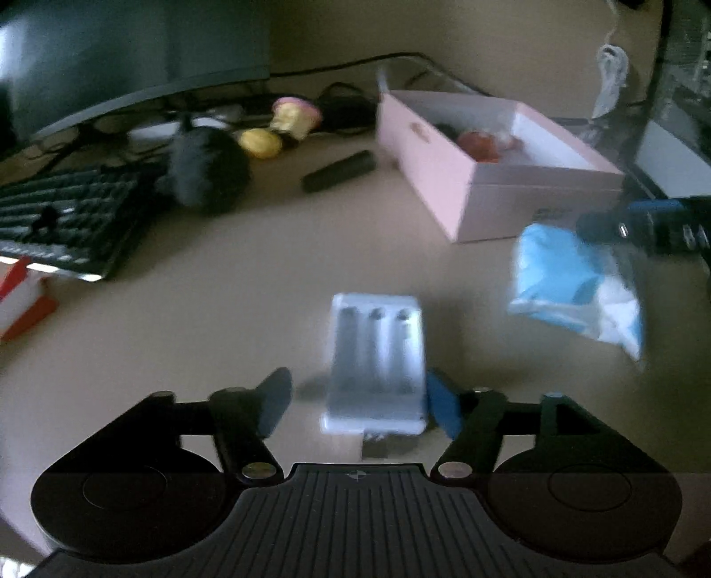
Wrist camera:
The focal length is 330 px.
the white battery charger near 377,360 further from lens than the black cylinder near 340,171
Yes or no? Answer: No
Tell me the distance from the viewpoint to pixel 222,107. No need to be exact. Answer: From where the picture was taken, pixel 222,107 is about 39 cm away.
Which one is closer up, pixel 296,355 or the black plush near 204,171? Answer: Between pixel 296,355 and the black plush near 204,171, the one more in the foreground is pixel 296,355.
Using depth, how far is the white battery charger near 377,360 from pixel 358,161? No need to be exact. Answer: distance from the white battery charger near 377,360 to pixel 358,161 is roughly 21 cm
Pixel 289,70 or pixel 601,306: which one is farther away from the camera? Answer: Between pixel 289,70 and pixel 601,306, the object deeper in the scene is pixel 289,70.
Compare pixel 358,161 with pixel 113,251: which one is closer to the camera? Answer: Pixel 358,161 and pixel 113,251 differ in depth, and the closer of them is pixel 113,251.
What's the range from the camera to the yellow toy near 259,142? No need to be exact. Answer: Along the camera's viewing axis, the yellow toy near 259,142 is 32 cm out.
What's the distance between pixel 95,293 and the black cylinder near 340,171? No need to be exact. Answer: The estimated distance from the black cylinder near 340,171 to pixel 95,293 is 23 cm.
